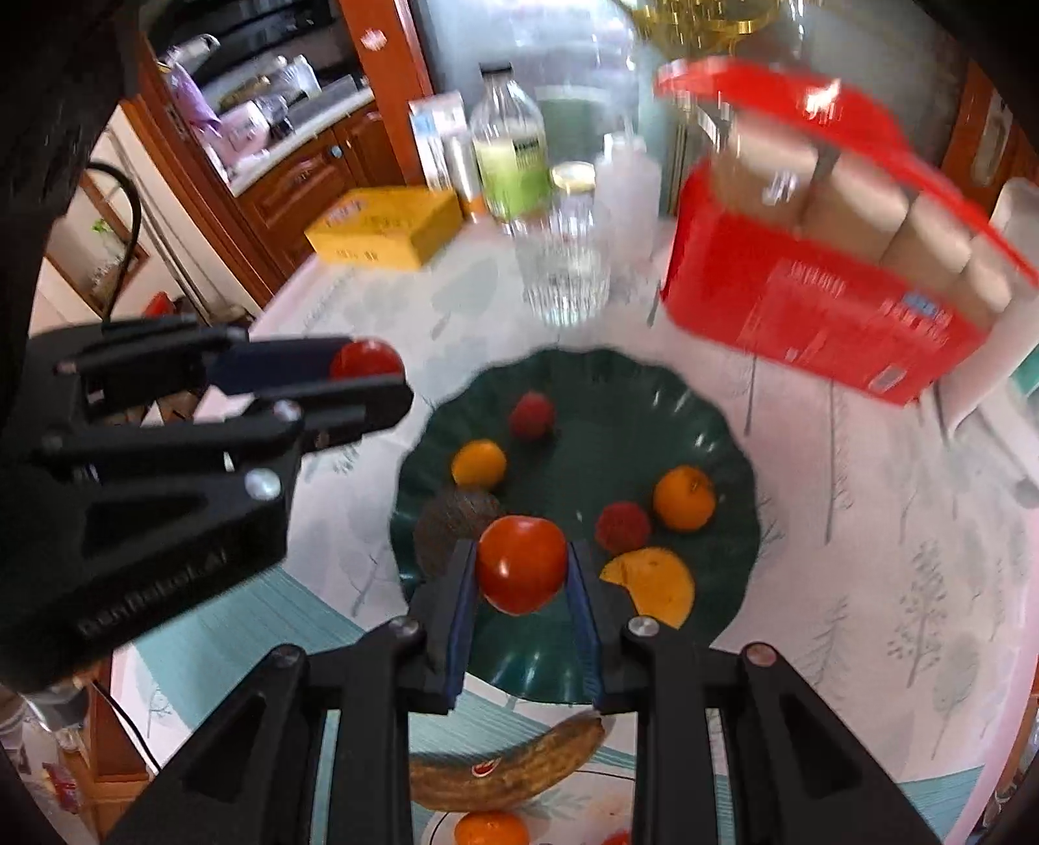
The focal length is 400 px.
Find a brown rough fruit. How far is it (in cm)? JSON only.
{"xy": [449, 520], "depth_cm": 20.9}
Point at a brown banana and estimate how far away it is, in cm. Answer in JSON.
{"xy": [513, 761], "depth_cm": 17.9}
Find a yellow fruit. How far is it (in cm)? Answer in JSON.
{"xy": [653, 582], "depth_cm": 19.0}
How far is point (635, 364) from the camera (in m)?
0.278
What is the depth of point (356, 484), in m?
0.295
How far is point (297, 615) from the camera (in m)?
0.255
